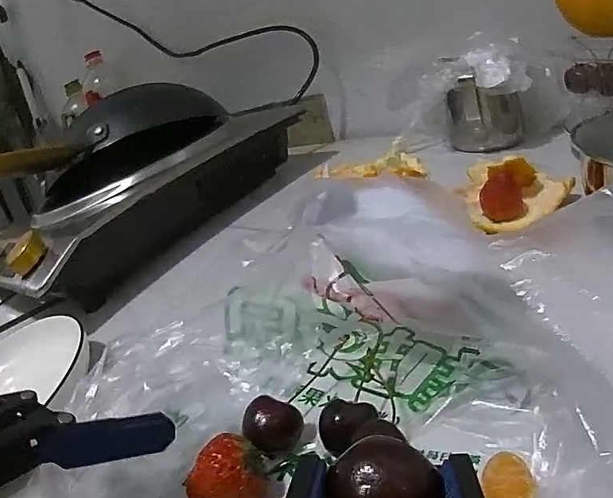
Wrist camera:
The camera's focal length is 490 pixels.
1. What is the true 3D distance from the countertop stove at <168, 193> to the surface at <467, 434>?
about 37.1 cm
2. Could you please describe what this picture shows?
The picture shows a kitchen counter with a dark wok on a stove, a plastic bag with fruit on and around it, pieces of orange peel and a metal pitcher, with a gripper in the foreground.
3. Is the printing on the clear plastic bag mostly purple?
No, the printing on the plastic bag is mostly green.
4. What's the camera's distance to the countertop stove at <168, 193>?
about 46.9 cm
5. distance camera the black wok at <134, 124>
about 58.9 cm
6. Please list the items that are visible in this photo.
Wok, stove, plastic bag, cherries, strawberries, orange peel, metal pitcher, white dish, bottles
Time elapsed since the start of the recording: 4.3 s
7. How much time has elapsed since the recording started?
The elapsed time since the recording started is 4.3 s.
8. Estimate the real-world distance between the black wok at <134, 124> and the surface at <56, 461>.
about 49.9 cm
